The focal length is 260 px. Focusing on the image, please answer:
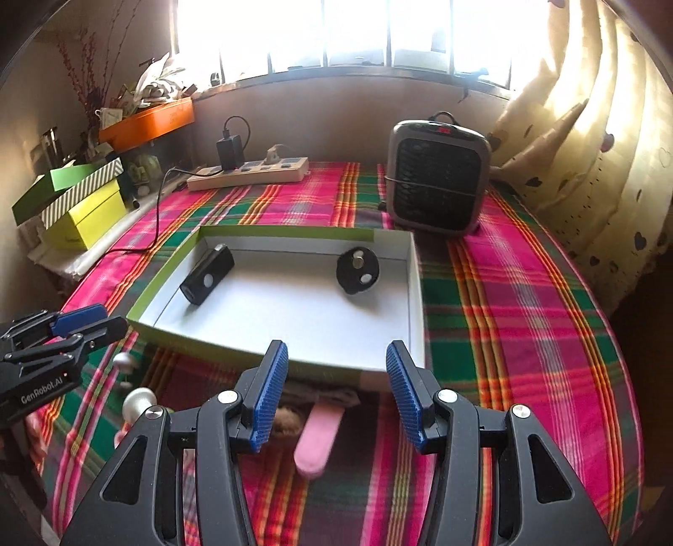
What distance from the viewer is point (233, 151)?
16.84 inches

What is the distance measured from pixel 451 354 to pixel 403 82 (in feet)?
1.735

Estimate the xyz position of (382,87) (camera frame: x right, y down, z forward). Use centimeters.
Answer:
(10.1, -41.3, 42.8)

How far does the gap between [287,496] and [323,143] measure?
617 millimetres

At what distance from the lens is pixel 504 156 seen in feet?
1.296

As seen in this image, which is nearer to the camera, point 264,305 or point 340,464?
point 340,464

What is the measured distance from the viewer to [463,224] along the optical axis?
0.872 feet

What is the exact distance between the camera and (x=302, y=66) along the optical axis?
441 mm

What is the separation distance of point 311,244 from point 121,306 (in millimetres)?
242

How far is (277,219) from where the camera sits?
1.114 ft

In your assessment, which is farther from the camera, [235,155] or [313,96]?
[313,96]

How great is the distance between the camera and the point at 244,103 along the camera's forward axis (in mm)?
497

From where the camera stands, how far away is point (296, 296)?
233 mm

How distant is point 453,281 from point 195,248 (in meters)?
0.285

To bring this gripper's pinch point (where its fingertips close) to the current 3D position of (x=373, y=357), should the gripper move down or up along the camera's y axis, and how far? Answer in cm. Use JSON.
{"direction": "down", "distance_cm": 2.0}

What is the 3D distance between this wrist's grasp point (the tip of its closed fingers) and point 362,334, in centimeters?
7.5

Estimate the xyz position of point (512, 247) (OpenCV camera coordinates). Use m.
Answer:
(0.235, -0.046, 0.282)

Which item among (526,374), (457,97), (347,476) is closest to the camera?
(347,476)

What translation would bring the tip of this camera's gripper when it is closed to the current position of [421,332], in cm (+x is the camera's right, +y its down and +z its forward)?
(5.5, -0.4, 2.8)

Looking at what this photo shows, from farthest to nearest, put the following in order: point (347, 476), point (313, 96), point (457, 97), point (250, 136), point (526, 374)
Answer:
point (250, 136) > point (313, 96) > point (457, 97) > point (526, 374) > point (347, 476)

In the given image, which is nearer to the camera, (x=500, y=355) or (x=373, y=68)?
(x=500, y=355)

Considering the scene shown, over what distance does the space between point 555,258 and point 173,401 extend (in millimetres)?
468

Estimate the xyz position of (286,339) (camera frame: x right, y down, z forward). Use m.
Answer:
(-0.038, 0.045, 0.200)

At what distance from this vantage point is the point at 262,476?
0.408 feet

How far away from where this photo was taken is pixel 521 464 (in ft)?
0.135

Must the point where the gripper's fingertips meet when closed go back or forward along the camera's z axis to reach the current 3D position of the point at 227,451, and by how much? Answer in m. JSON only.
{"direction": "back", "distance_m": 0.076}

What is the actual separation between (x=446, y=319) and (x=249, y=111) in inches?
24.46
